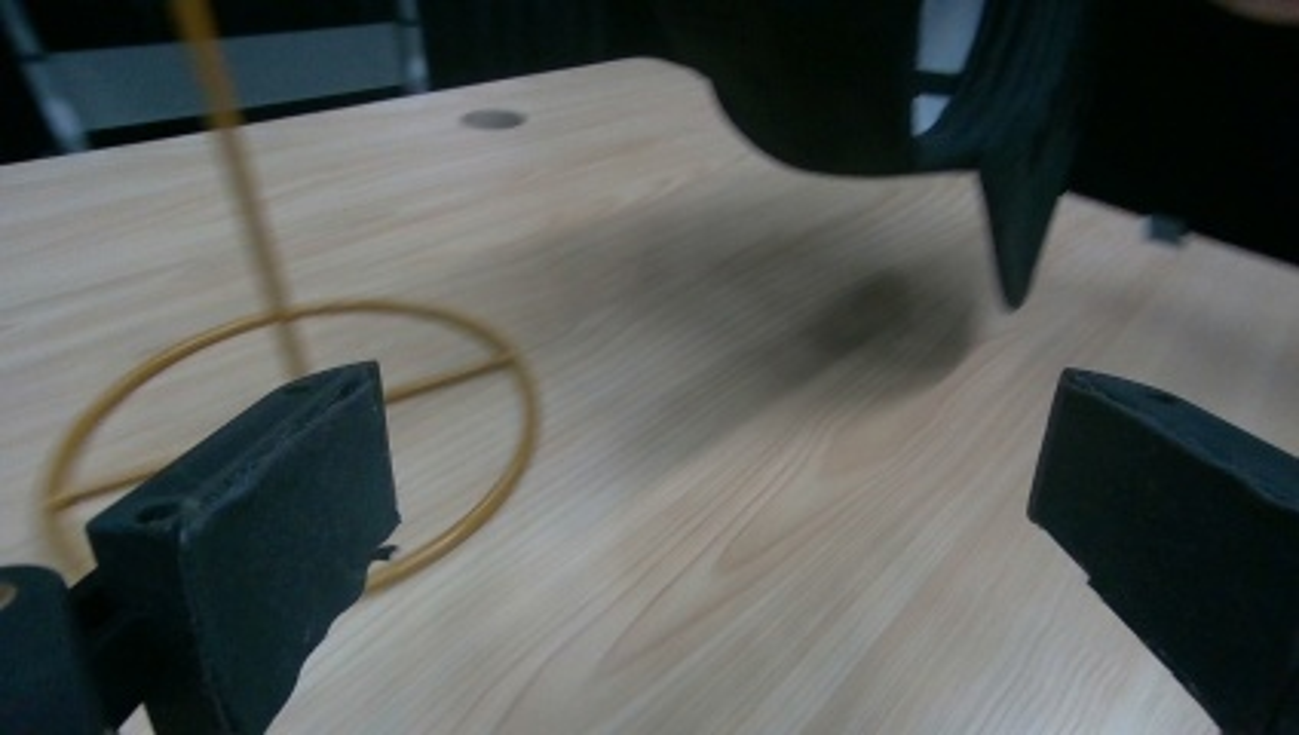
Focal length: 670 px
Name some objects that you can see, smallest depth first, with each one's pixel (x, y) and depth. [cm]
- black plastic object: [215, 580], 6.9 cm
- black plastic object: [1181, 519], 8.4 cm
- gold wire stand: [56, 494], 20.9 cm

